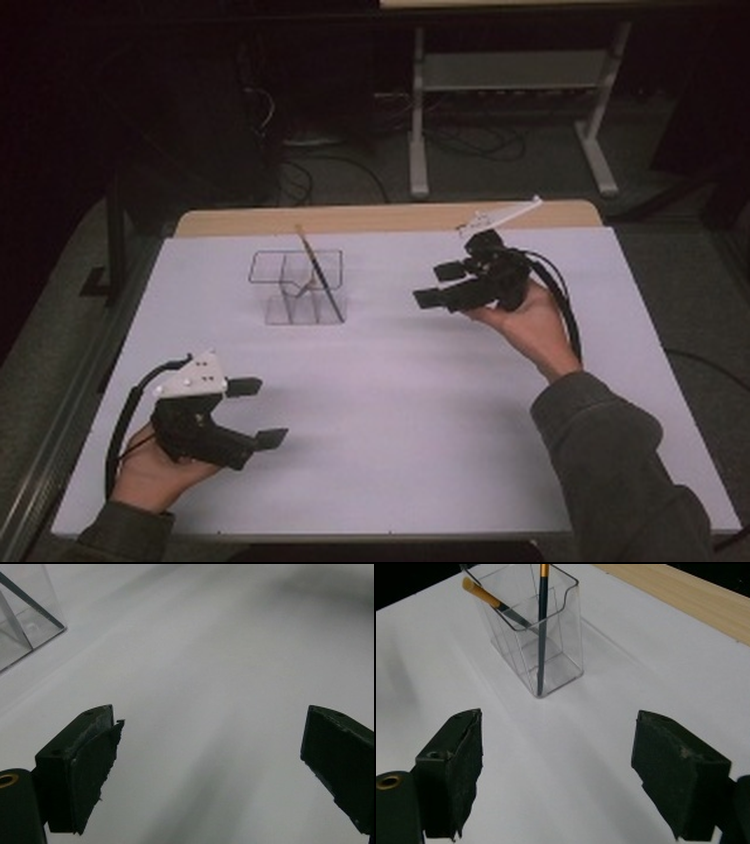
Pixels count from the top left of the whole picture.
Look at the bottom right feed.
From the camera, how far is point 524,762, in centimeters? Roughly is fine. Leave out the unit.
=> 24
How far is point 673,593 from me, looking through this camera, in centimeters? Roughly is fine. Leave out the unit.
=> 41
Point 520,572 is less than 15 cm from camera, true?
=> no
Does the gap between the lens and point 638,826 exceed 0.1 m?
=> yes
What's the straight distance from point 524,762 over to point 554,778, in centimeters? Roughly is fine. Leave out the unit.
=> 3
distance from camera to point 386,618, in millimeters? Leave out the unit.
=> 414
